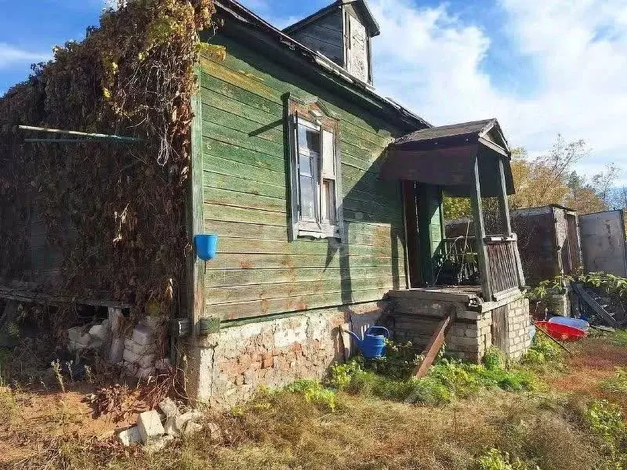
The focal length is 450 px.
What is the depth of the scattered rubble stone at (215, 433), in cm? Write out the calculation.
Opposite edges: (212, 422), (217, 442)
Real size ≈ 19.3 cm
Size in the image = √((217 - 212)² + (442 - 422)²) = 21 px
Depth = focal length · real size / size in the image = 450 · 19.3 / 21 = 413.6 cm
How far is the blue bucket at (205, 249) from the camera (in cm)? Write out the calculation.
Opposite edges: (205, 233), (205, 261)
Real size ≈ 29.1 cm
Size in the image = 261 - 233 = 28 px
Depth = focal length · real size / size in the image = 450 · 29.1 / 28 = 467.7 cm
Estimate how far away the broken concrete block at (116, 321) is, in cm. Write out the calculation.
Opposite edges: (115, 307), (115, 332)
Real size ≈ 28.4 cm
Size in the image = 332 - 307 = 25 px
Depth = focal length · real size / size in the image = 450 · 28.4 / 25 = 511.2 cm
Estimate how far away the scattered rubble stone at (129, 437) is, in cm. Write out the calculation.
Opposite edges: (118, 439), (139, 432)
Real size ≈ 19.6 cm
Size in the image = √((139 - 118)² + (439 - 432)²) = 22 px
Depth = focal length · real size / size in the image = 450 · 19.6 / 22 = 400.9 cm
